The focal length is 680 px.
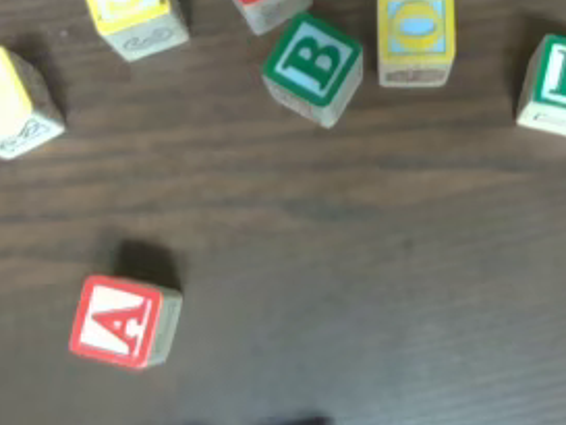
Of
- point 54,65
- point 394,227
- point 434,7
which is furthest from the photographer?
point 54,65

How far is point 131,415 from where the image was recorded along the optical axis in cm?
28.8

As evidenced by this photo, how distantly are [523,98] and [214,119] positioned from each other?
0.431 ft

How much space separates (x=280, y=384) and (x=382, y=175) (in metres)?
0.10

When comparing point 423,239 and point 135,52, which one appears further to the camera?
point 135,52

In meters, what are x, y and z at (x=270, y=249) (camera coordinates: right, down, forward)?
(-0.004, 0.016, 0.290)

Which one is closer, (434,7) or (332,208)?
(434,7)

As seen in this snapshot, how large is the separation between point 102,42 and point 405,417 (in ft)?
0.68

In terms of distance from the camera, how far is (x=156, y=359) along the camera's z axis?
274mm

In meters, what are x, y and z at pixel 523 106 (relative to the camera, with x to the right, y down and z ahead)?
(0.099, -0.044, 0.269)

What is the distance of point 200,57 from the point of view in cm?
30.5

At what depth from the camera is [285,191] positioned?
0.29 meters

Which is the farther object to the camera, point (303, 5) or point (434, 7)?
point (303, 5)

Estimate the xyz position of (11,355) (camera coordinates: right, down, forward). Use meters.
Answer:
(-0.112, 0.061, 0.298)

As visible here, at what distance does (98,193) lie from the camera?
0.30 metres

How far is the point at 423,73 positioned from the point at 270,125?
2.72 inches

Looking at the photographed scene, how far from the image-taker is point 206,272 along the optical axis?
29.2cm

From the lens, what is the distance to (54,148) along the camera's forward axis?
1.009 feet

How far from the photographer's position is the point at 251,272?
0.29 m

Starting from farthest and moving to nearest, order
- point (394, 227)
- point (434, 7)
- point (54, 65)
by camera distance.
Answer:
1. point (54, 65)
2. point (394, 227)
3. point (434, 7)

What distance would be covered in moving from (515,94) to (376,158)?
67mm

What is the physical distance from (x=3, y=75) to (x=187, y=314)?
0.382 feet

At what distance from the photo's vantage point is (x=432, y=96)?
289mm
